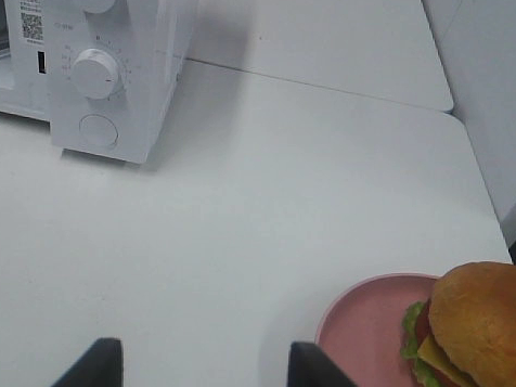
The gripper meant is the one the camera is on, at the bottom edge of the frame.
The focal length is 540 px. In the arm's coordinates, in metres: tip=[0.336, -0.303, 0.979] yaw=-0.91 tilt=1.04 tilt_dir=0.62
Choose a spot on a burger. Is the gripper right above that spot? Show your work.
Burger: pixel (491, 348)
Going straight down, the gripper lands: below the picture
Gap right in the picture ~ 0.205 m
Gap up in the picture ~ 0.113 m
Picture right, in the arm's axes = (cos(yaw), sin(yaw)) = (cos(-0.91), sin(-0.91)) = (0.614, -0.790)
Picture up, in the arm's axes = (-sin(yaw), cos(yaw)) = (0.790, 0.614)
Move = gap right * picture right + gap up * picture up = 0.205 * (0.614, -0.790) + 0.113 * (0.790, 0.614) = (0.215, -0.093) m
Target = tip + move = (0.336, -0.303) + (0.215, -0.093) = (0.551, -0.396) m
Distance to move = sqrt(0.215**2 + (-0.093)**2) = 0.234 m
Lined up (within 0.02 m)? 0.234 >= 0.02, so no
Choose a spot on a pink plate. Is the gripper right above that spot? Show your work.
Pink plate: pixel (363, 323)
Going straight down, the gripper lands: below the picture
Gap right in the picture ~ 0.150 m
Gap up in the picture ~ 0.164 m
Picture right, in the arm's axes = (cos(yaw), sin(yaw)) = (cos(-0.91), sin(-0.91)) = (0.614, -0.790)
Picture up, in the arm's axes = (-sin(yaw), cos(yaw)) = (0.790, 0.614)
Move = gap right * picture right + gap up * picture up = 0.150 * (0.614, -0.790) + 0.164 * (0.790, 0.614) = (0.222, -0.018) m
Target = tip + move = (0.336, -0.303) + (0.222, -0.018) = (0.558, -0.321) m
Distance to move = sqrt(0.222**2 + (-0.018)**2) = 0.223 m
Lined up (within 0.02 m)? 0.223 >= 0.02, so no
